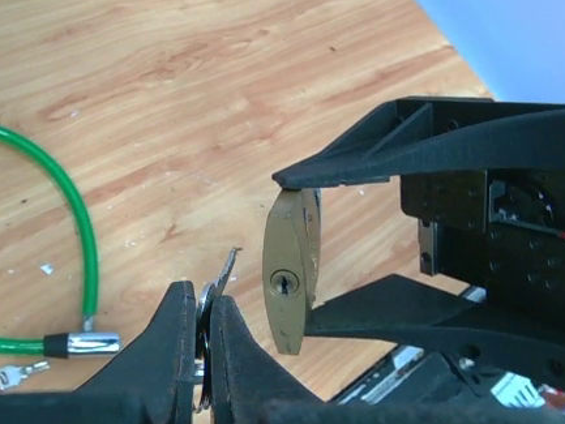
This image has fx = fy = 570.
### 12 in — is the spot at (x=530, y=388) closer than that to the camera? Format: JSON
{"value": false}

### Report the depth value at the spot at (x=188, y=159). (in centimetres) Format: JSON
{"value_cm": 55.3}

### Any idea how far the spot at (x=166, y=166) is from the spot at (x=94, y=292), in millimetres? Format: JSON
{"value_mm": 151}

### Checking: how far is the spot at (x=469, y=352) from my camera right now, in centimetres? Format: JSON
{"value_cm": 25.9}

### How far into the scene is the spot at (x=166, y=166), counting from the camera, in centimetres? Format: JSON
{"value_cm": 54.0}

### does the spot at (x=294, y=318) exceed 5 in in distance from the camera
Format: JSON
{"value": true}

